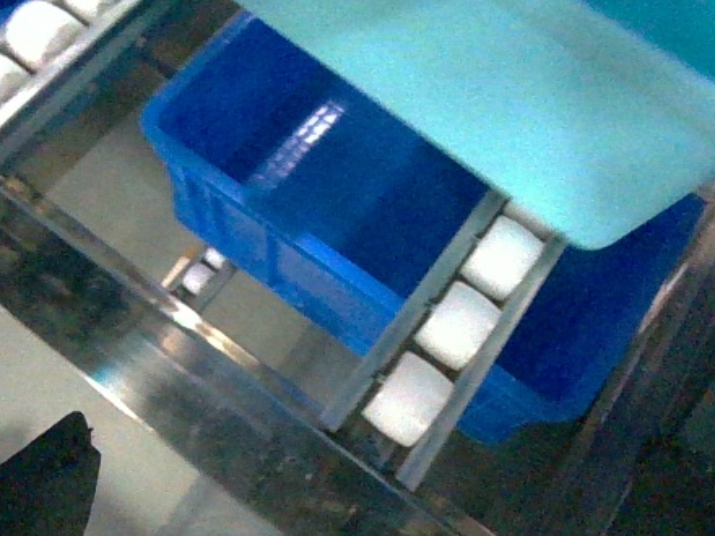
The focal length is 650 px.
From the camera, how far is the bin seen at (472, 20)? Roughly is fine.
about 8 in

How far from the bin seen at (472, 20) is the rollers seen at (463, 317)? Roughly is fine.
about 4 in

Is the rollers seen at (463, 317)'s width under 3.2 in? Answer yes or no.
yes

